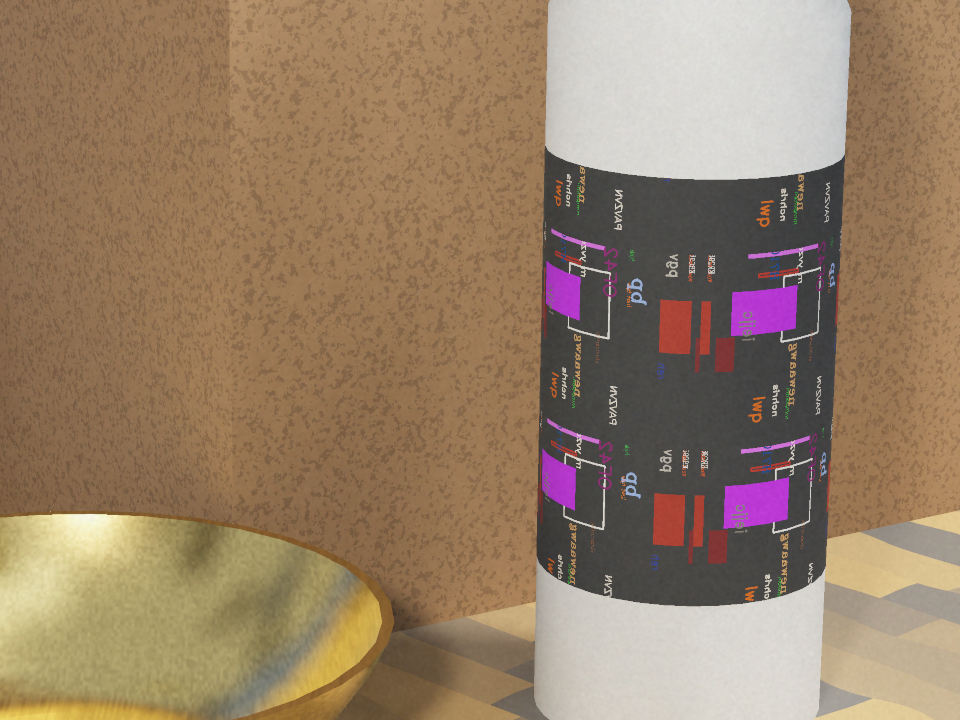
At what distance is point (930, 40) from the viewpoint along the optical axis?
95.2cm

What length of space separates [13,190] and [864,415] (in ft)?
0.875

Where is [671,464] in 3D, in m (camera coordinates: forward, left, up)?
(0.792, -0.048, -0.026)

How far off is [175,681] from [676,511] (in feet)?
0.463

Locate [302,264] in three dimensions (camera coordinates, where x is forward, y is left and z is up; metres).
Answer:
(0.848, 0.047, 0.025)

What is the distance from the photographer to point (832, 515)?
3.202 feet

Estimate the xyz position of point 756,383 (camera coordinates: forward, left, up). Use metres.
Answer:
(0.789, -0.069, -0.006)

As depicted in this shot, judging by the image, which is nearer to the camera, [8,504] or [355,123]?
[355,123]

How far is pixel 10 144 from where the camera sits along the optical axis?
94.0 cm

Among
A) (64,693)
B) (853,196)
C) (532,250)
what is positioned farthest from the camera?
(853,196)

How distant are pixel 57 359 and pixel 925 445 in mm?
270

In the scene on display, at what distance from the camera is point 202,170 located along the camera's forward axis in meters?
0.842

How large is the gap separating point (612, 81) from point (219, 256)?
0.420 feet

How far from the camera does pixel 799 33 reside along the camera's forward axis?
769 millimetres

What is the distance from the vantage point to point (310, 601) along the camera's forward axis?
82.2cm

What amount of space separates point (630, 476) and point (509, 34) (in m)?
0.141

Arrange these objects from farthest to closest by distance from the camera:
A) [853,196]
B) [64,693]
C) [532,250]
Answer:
[853,196] > [532,250] > [64,693]

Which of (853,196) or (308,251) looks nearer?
(308,251)

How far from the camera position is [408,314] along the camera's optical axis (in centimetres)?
87.1

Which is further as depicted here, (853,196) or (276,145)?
(853,196)

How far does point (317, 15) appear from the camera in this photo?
83.2 cm

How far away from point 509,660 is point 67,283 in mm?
172

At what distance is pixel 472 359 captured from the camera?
2.908 ft
